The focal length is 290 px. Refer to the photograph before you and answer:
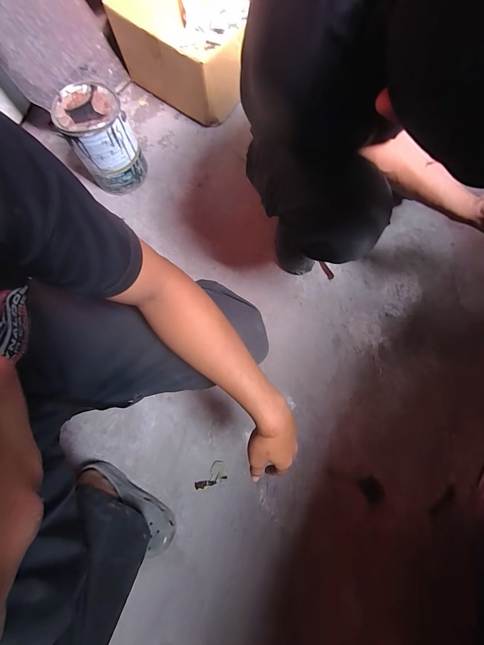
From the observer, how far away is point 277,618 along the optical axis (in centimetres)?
61.7

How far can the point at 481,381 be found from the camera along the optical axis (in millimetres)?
678

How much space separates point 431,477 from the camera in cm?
67.1

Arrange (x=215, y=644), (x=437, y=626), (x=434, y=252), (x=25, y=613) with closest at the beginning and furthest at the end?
(x=25, y=613), (x=437, y=626), (x=215, y=644), (x=434, y=252)

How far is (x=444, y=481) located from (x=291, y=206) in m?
0.70

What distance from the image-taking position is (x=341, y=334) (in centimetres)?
75.6

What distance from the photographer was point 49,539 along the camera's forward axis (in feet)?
1.07

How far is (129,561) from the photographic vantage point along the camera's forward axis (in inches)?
18.83

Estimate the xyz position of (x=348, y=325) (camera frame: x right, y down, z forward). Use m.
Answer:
(0.281, 0.008, 0.760)

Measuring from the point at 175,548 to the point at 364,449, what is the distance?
501mm

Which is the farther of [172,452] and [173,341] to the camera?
[172,452]

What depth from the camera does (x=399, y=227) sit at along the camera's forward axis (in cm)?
80.4

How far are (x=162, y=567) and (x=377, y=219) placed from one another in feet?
2.70

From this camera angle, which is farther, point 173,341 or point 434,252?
point 434,252

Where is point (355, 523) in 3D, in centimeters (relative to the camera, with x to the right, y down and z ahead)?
(26.2, 46.3, 66.2)

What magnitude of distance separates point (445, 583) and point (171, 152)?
1.25 m

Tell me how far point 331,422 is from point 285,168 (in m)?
0.58

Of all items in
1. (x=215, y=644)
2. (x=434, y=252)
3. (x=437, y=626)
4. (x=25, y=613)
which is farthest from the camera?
(x=434, y=252)

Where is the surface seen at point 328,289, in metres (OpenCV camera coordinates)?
(0.238, -0.092, 0.792)

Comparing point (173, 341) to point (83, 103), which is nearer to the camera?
point (173, 341)

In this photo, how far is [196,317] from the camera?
1.157ft

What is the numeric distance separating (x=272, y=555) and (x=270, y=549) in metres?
0.01

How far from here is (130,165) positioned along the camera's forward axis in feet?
2.50
